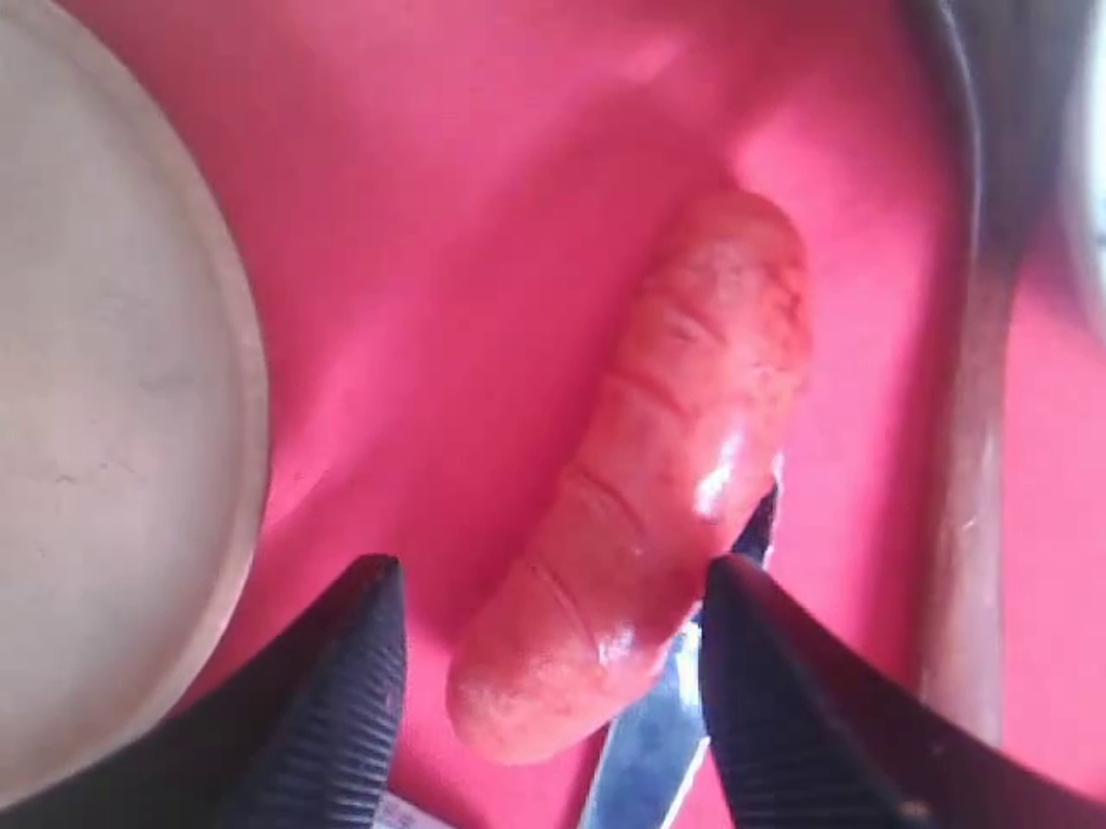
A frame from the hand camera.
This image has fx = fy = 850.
(1) Taking the knife near (645,771) as reference, does the plate near (104,432) lie to the right or left of it in the picture?
Solution: left
(2) in this photo, which way does the plate near (104,432) have to slide to end up at the sausage near (659,484): right or left?
Solution: right
(3) Is the sausage near (659,484) less than 6 cm wide?
Solution: yes
(4) Which direction on screen, down or up, brings the knife near (645,771) to the sausage near (659,484)?
Solution: up
(5) When the knife near (645,771) is moved to the plate near (104,432), is the motion up or down in the image?
Solution: up
